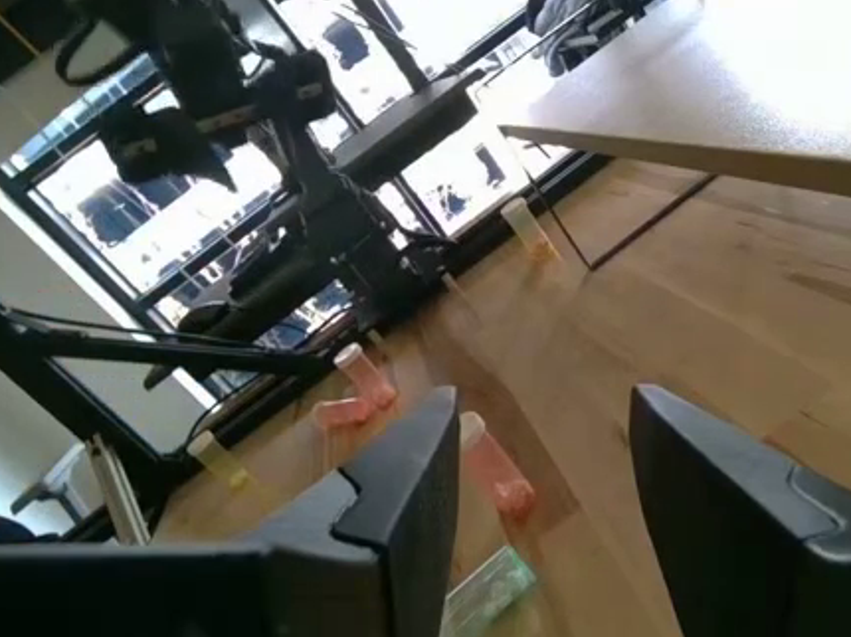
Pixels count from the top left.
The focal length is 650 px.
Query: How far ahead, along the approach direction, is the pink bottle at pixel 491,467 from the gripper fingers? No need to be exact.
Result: ~255 mm
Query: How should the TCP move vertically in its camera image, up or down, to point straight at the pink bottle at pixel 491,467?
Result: down
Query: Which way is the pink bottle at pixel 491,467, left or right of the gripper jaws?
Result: left
